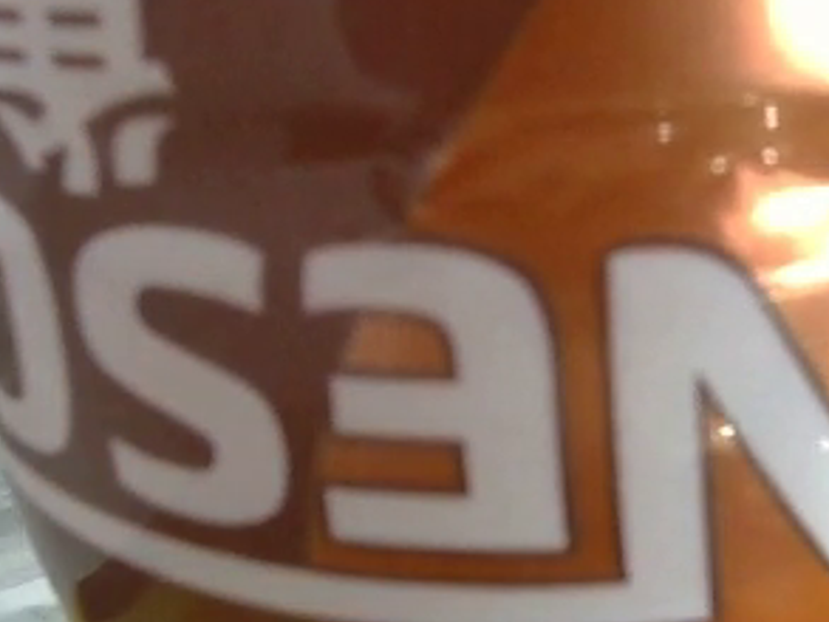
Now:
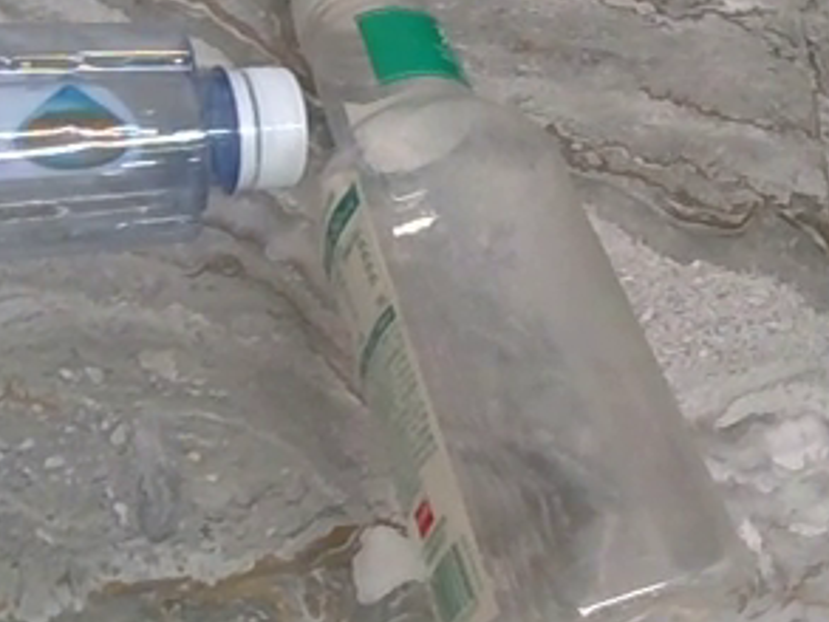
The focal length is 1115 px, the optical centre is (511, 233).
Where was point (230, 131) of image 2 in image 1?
out of view
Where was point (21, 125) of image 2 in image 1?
out of view
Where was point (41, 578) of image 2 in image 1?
out of view
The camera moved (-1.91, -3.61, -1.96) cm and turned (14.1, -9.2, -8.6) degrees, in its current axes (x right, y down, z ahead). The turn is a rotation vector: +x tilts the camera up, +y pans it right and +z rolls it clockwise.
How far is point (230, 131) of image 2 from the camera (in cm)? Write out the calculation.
In image 1: out of view, so can't triangulate
Depth by eye ≈ 27.5 cm
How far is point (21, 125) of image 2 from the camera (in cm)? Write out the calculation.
In image 1: out of view, so can't triangulate
Depth by eye ≈ 24.8 cm
